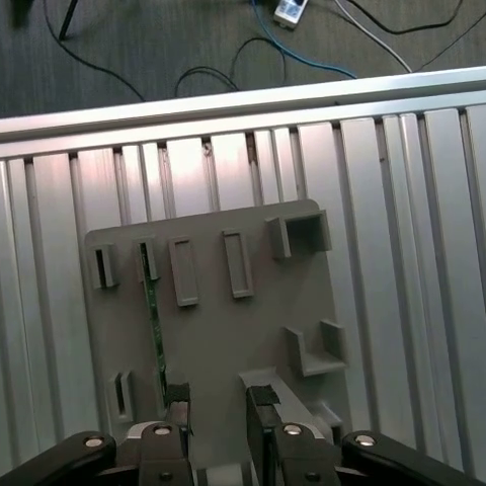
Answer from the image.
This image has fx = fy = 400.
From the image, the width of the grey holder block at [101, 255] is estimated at 21mm.
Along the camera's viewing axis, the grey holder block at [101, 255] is 329mm out.
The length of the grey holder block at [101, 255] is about 35mm.
